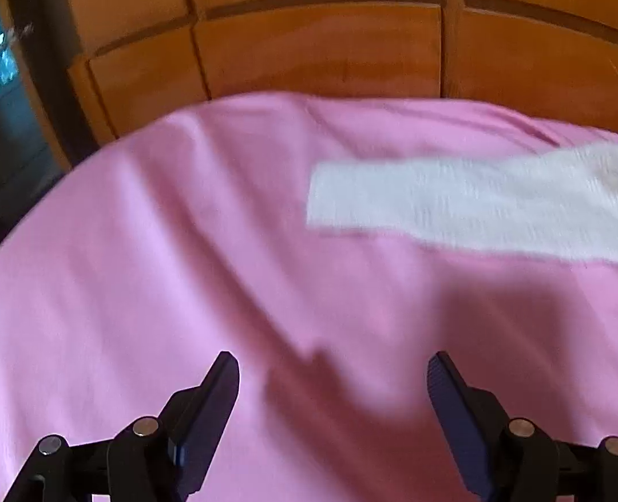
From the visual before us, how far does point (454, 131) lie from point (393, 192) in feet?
0.39

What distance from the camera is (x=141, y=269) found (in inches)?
8.76

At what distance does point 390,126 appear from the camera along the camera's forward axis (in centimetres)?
31.9

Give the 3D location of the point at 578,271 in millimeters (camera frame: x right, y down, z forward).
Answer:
(174, 11, 178)

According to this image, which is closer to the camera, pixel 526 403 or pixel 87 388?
pixel 526 403

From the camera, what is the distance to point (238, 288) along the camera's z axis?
0.20 m

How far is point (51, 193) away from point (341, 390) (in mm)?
406

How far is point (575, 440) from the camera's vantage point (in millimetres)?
113

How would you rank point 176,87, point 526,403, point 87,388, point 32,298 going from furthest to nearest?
point 176,87 → point 32,298 → point 87,388 → point 526,403

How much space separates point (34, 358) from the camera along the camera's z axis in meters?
0.18

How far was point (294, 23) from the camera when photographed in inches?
15.59

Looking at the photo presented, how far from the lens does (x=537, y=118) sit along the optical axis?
33.7 cm

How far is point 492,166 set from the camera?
0.25 m

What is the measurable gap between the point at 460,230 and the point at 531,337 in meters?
0.08

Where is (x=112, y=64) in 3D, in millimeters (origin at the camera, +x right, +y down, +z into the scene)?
(-422, -400, 584)

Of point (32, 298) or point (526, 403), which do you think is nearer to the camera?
point (526, 403)

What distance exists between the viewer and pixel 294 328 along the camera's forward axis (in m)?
0.18

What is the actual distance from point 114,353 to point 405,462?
17.1 cm

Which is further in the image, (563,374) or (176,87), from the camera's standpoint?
(176,87)

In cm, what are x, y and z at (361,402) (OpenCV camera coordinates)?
(2.4, 7.0, 15.1)

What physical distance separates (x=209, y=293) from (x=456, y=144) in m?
0.24

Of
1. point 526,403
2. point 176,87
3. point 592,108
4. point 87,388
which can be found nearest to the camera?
point 526,403

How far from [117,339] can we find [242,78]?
0.44 metres
